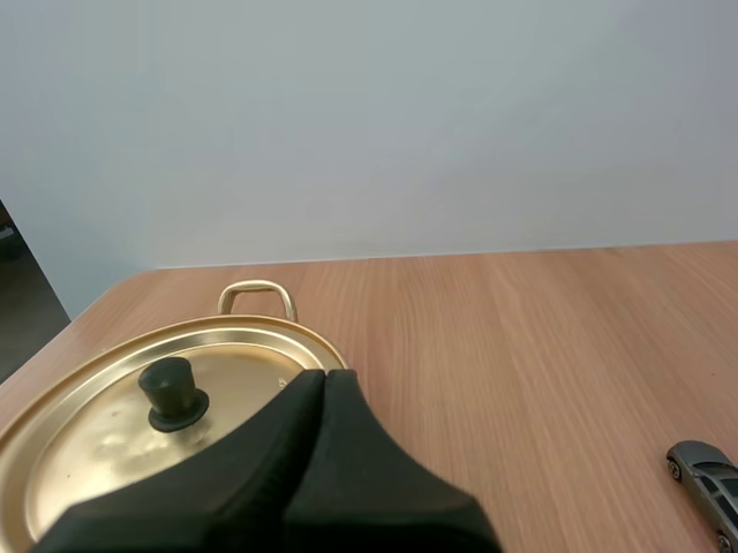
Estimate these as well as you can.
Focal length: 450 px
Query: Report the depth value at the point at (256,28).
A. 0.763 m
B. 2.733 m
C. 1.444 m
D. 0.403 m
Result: D
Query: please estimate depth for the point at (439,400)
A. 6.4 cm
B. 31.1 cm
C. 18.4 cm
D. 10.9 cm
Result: B
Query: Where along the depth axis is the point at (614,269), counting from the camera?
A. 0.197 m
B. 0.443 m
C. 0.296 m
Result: B
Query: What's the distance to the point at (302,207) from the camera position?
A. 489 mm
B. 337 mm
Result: A
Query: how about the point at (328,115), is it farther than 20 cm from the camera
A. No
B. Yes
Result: B
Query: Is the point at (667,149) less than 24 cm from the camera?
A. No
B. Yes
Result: A
